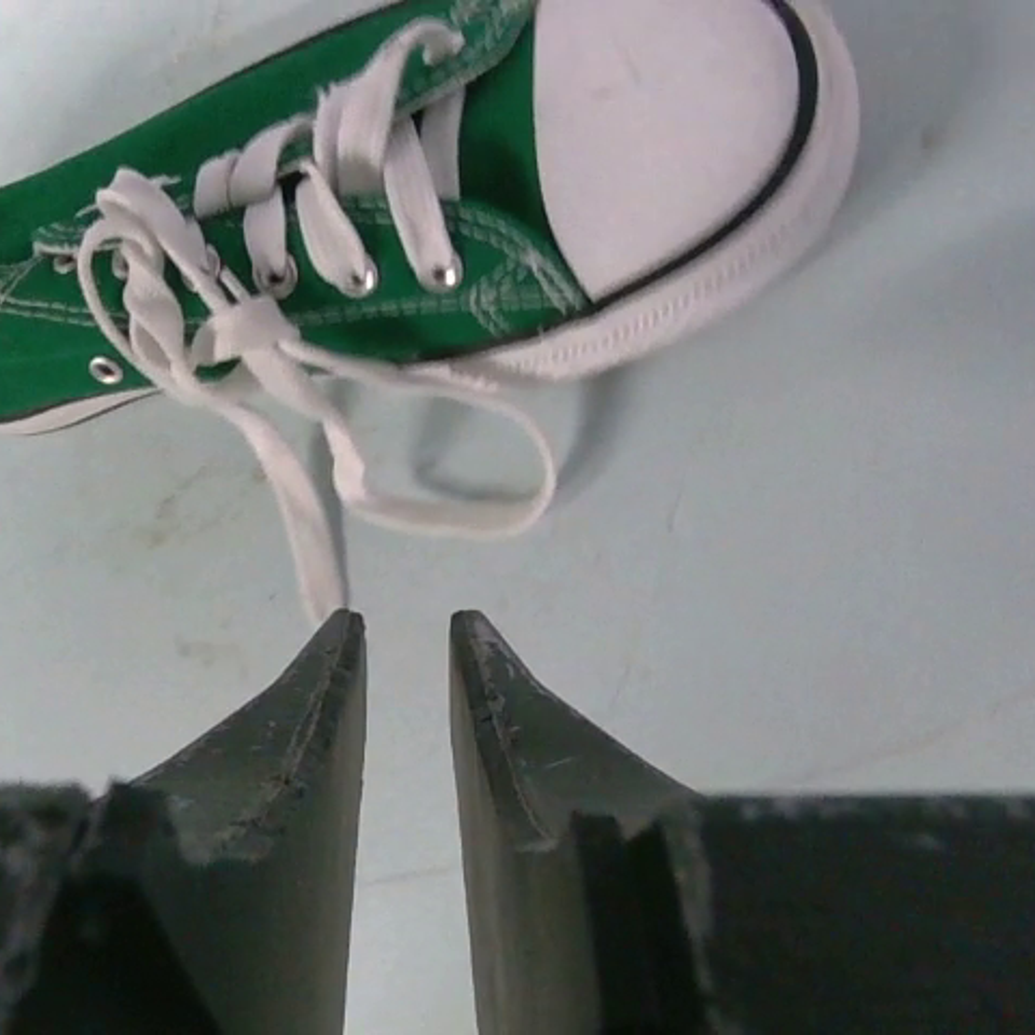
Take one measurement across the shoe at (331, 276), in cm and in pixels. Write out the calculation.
Physical size ≈ 12.3 cm
Opposite edges: (237, 75), (453, 534)
Apparent size = √((453 - 237)² + (534 - 75)²) = 507 px
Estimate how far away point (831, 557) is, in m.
0.20
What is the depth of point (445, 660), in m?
0.24
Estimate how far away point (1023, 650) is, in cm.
19.1
